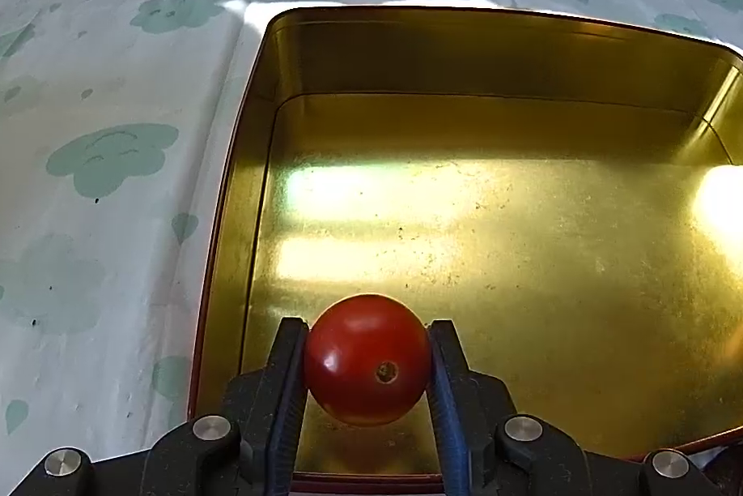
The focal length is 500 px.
Prompt: If a robot that mixes up left and right were told to grab the one on the right in this view, which of the red tomato at (x=367, y=355) or the wrinkled dark brown round fruit at (x=740, y=472) would it grab?
Response: the red tomato

Prompt: Would someone who claims the wrinkled dark brown round fruit at (x=740, y=472) lies right of the image centre be mistaken?
Response: no

